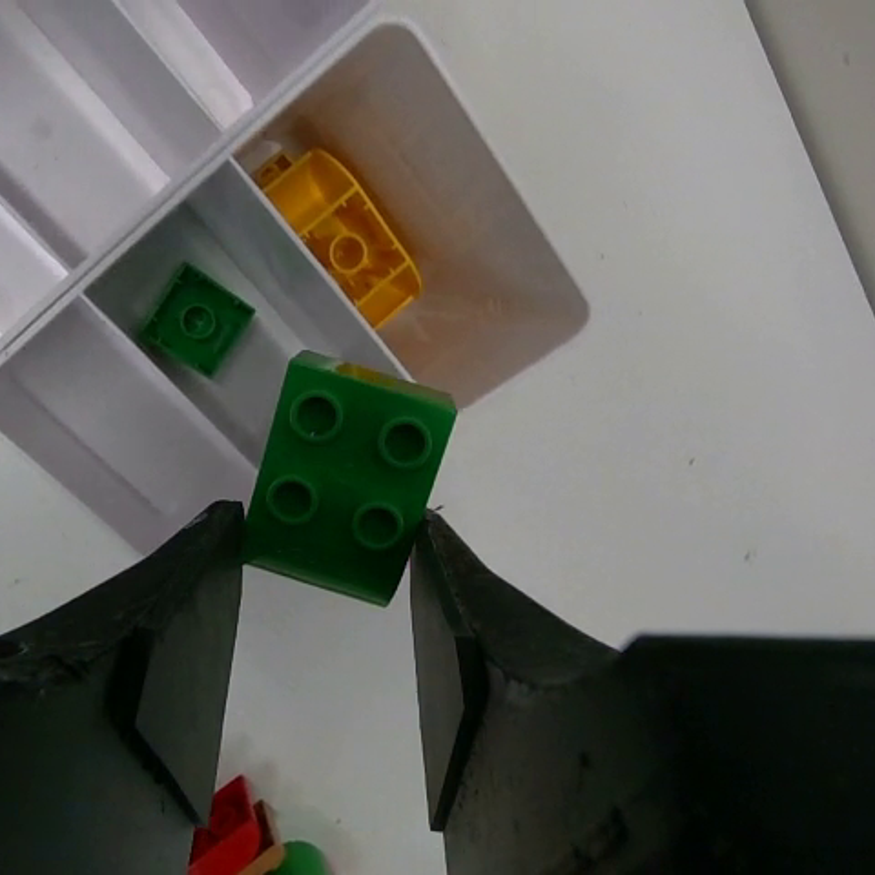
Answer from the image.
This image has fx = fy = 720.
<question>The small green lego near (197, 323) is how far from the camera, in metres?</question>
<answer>0.270 metres.</answer>
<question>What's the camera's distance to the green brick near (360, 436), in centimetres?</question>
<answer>13.2 centimetres.</answer>
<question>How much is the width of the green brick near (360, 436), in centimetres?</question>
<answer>3.1 centimetres.</answer>
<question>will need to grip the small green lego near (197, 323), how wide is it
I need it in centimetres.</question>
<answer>3.1 centimetres.</answer>
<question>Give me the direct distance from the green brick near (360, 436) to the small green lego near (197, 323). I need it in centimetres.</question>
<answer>15.6 centimetres.</answer>
